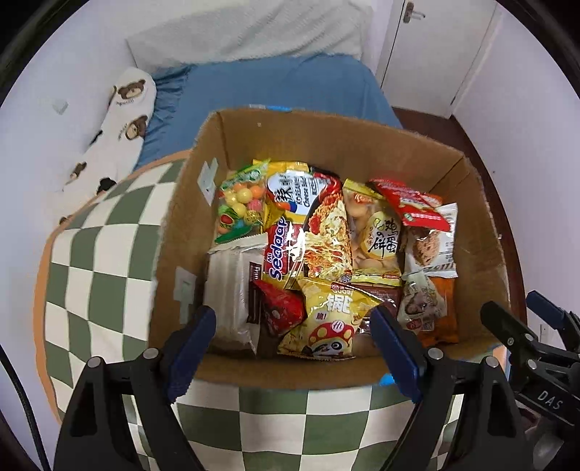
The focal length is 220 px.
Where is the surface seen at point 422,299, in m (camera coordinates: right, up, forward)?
(0.149, -0.061, 0.216)

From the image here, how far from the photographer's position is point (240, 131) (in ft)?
0.76

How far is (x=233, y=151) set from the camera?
25.9 centimetres

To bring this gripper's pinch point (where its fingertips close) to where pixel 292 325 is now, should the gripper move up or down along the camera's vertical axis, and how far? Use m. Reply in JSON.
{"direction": "down", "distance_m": 0.038}

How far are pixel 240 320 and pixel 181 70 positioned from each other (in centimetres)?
157.8

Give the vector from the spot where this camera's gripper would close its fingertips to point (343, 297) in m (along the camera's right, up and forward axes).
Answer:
(0.048, -0.013, 0.066)

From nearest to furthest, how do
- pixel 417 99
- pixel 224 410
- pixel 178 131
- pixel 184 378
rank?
pixel 184 378
pixel 224 410
pixel 178 131
pixel 417 99

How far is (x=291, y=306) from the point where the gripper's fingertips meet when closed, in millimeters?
63

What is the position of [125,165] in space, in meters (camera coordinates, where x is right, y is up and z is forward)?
(-0.742, 0.361, 0.737)

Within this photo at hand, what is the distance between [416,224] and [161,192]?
334 mm

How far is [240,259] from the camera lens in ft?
0.69

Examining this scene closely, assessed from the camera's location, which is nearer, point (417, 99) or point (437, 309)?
point (437, 309)

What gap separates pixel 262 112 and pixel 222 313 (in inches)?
8.24

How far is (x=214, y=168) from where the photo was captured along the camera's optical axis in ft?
0.79

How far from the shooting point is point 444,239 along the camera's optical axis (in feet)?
0.72

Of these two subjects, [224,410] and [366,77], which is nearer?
[224,410]

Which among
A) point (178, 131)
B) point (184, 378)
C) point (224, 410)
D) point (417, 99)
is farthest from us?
point (417, 99)

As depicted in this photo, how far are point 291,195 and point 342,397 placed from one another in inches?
9.82

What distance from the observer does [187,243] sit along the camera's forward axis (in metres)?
0.19

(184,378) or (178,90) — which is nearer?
(184,378)

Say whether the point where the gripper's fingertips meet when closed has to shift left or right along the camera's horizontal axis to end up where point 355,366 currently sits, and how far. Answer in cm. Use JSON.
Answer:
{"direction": "right", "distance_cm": 6.0}

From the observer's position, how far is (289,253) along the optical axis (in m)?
0.23

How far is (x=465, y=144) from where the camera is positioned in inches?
57.62

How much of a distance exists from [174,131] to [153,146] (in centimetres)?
11.8

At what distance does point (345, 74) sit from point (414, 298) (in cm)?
125.8

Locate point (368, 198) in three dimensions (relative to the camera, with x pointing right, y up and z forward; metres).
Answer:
(0.092, 0.057, 0.252)

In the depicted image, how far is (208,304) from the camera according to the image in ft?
0.65
